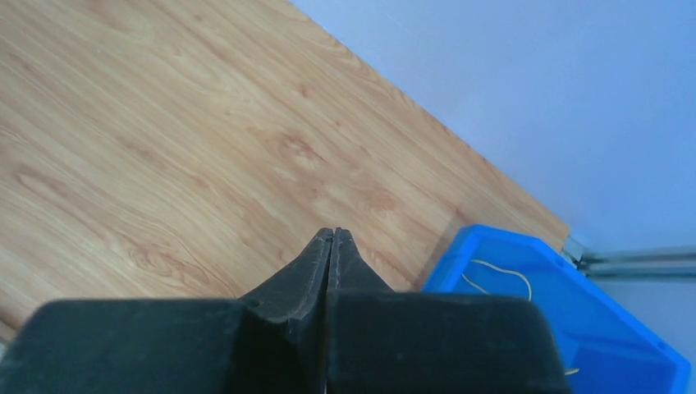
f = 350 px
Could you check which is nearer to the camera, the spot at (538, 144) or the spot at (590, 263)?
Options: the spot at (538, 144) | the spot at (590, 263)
the spot at (538, 144)
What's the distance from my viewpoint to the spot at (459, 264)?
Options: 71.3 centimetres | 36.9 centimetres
36.9 centimetres
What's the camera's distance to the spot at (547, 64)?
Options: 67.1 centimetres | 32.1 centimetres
32.1 centimetres
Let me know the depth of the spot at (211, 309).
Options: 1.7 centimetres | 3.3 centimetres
3.3 centimetres
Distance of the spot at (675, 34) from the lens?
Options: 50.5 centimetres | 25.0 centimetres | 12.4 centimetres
25.0 centimetres
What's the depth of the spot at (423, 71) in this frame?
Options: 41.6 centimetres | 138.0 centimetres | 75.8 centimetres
41.6 centimetres
